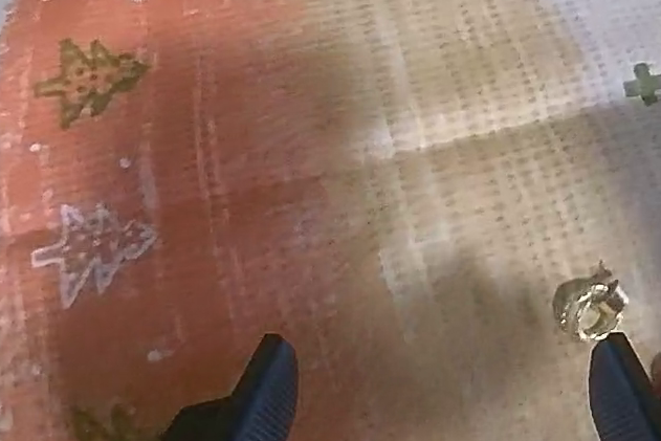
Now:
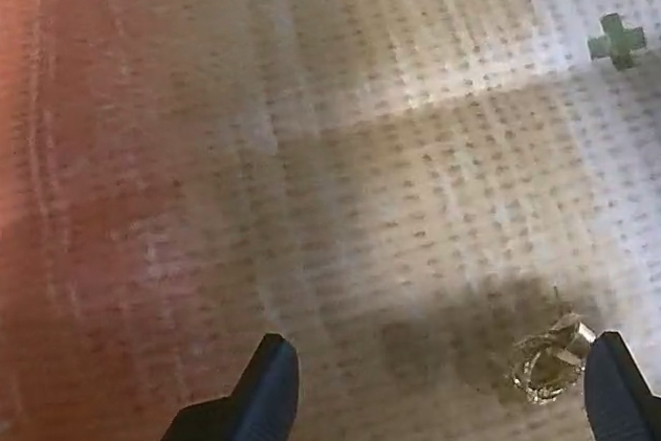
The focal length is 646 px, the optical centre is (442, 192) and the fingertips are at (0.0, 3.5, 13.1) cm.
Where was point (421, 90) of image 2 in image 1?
[501, 117]
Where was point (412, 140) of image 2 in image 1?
[495, 152]
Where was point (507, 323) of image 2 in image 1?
[563, 284]
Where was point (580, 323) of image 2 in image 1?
[618, 284]
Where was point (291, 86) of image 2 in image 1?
[406, 110]
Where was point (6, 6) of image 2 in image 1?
[167, 38]
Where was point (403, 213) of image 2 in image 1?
[488, 203]
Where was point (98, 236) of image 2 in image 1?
[255, 213]
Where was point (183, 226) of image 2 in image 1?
[323, 209]
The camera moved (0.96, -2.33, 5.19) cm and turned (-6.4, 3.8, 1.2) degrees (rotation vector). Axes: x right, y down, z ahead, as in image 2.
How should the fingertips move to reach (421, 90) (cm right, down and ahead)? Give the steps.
Same point in image 1: (501, 117)
Lens distortion: small
Without the rotation = (501, 117) rotated by (6.4, -3.8, -1.2) degrees = (456, 42)
Shift in y = 42 − 90 = -48 px
Pixels from centre = 42 − 192 = -150 px
Depth = (focal length × move down − pixels from centre × move ahead) ÷ shift = (646 × (-2.33) − (-150) × 5.19) ÷ (-48) = (-1505.18 − (-778.5)) ÷ (-48) = -726.68 ÷ (-48) = 15.1 cm
Right of the camera = (x − centre x) × depth ÷ focal length = (421 − 442) × 15.1 ÷ 646 = -0.5 cm
Down from the camera = (y − centre y) × depth ÷ focal length = (90 − 192) × 15.1 ÷ 646 = -2.4 cm
Offset = (right, down, depth) − fingertips = (-0.5, -2.4, 15.1) − (0.0, 3.5, 13.1) = (-0.5, -5.9, 2.0) cm
Between the fingers? no
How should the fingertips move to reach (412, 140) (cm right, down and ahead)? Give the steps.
Same point in image 1: (495, 152)
Lens distortion: small
Without the rotation = (495, 152) rotated by (6.4, -3.8, -1.2) degrees = (451, 78)
Shift in y = 78 − 140 = -62 px
Pixels from centre = 78 − 192 = -114 px
Depth = (focal length × move down − pixels from centre × move ahead) ÷ shift = (646 × (-2.33) − (-114) × 5.19) ÷ (-62) = (-1505.18 − (-591.66)) ÷ (-62) = -913.52 ÷ (-62) = 14.7 cm
Right of the camera = (x − centre x) × depth ÷ focal length = (412 − 442) × 14.7 ÷ 646 = -0.7 cm
Down from the camera = (y − centre y) × depth ÷ focal length = (140 − 192) × 14.7 ÷ 646 = -1.2 cm
Offset = (right, down, depth) − fingertips = (-0.7, -1.2, 14.7) − (0.0, 3.5, 13.1) = (-0.7, -4.7, 1.6) cm
Between the fingers? no
